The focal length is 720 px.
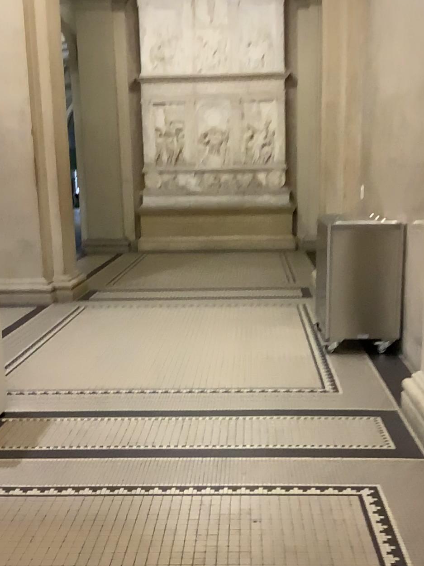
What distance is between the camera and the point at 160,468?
11.5 ft

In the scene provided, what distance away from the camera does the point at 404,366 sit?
15.6 feet

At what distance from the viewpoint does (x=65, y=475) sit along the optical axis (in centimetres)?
346

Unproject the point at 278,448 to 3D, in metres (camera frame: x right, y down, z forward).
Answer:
(0.35, 0.86, 3.72)

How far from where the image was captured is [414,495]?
312 cm

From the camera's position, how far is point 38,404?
4495 millimetres

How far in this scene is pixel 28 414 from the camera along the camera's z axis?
436cm

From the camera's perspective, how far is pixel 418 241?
4546mm

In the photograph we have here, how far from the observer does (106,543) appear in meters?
2.81

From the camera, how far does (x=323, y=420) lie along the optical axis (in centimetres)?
408
